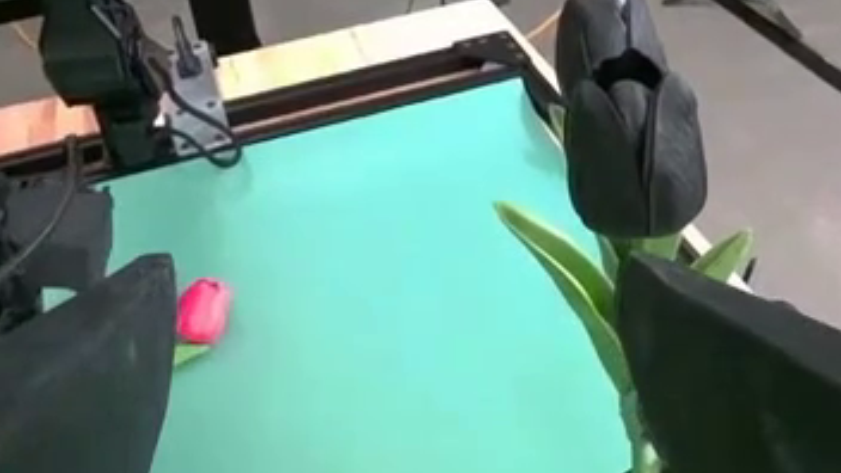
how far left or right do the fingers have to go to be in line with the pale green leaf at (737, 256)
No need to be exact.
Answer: right 4 in
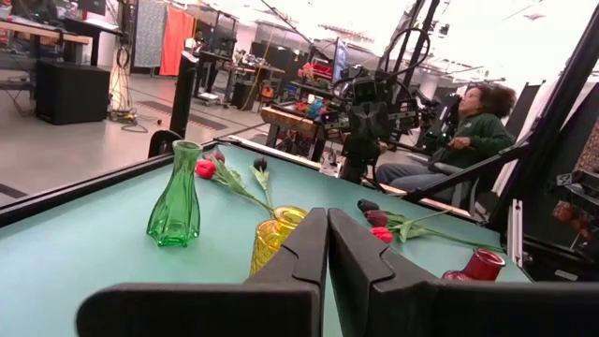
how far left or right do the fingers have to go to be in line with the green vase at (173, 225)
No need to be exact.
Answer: left 7 in
